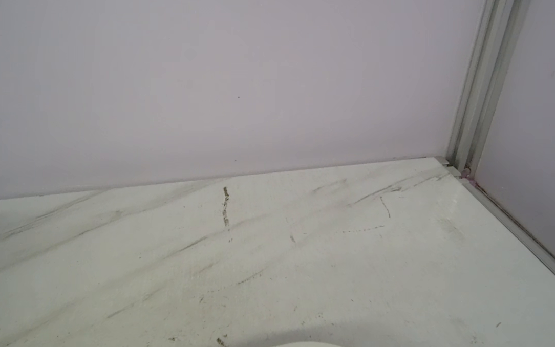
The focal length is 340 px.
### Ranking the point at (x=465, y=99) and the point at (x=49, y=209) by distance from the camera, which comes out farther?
The point at (x=465, y=99)

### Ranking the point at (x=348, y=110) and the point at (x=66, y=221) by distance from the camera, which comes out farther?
The point at (x=348, y=110)

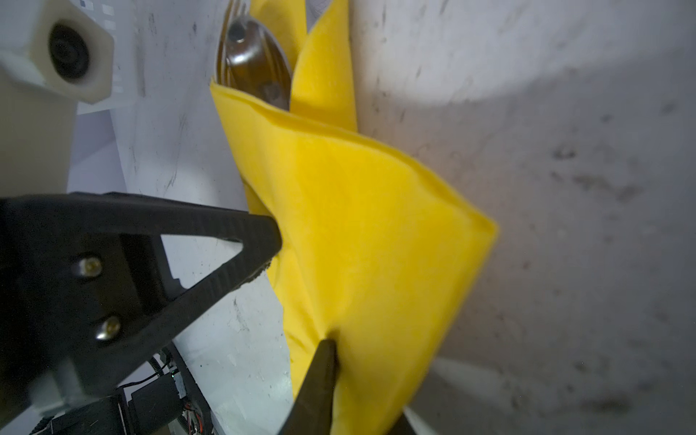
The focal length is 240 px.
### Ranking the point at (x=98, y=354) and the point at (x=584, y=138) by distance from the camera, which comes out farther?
The point at (x=98, y=354)

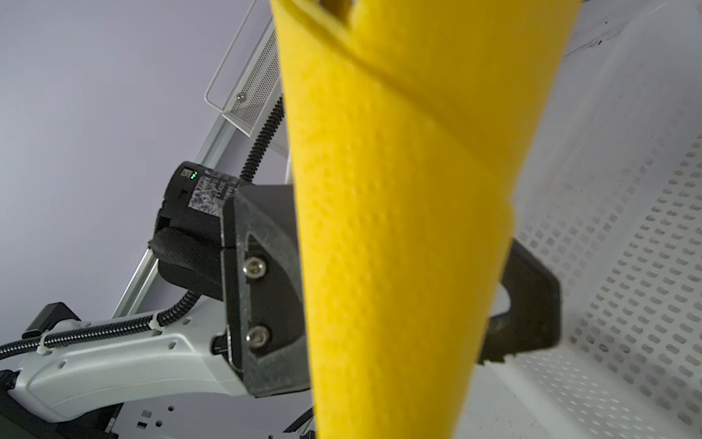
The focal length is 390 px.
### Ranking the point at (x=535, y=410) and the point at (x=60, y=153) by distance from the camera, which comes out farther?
The point at (x=60, y=153)

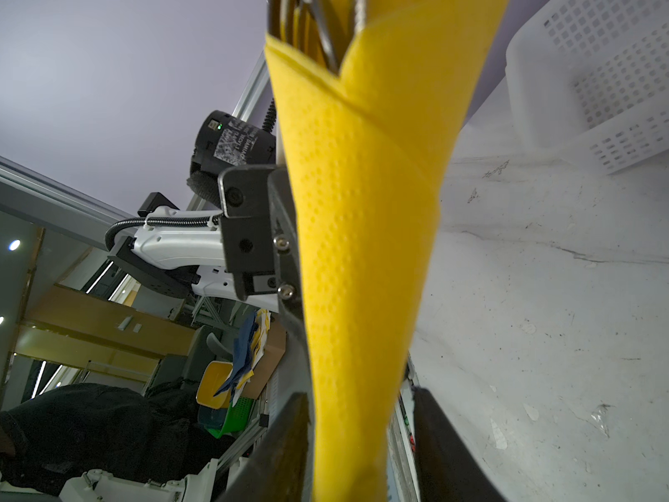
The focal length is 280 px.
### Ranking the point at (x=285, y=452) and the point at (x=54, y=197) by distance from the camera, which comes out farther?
The point at (x=54, y=197)

